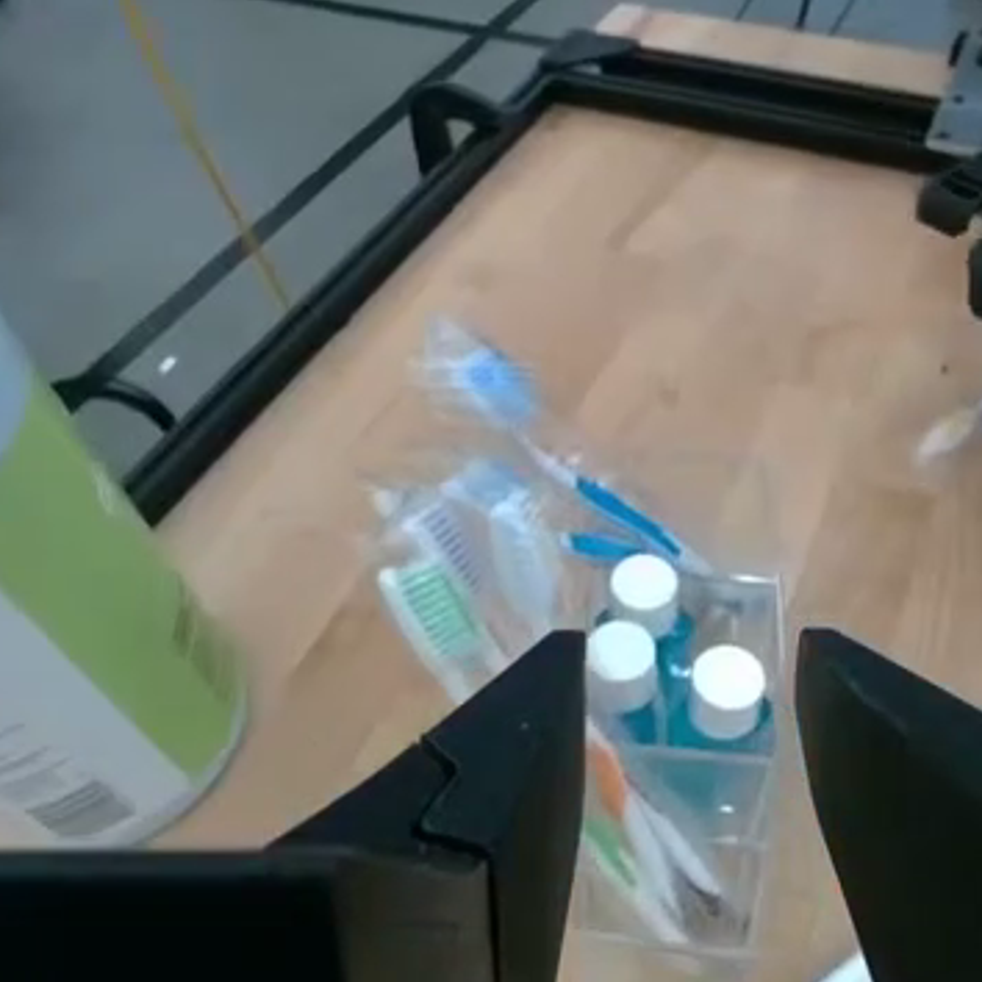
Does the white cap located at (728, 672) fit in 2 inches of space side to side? Yes.
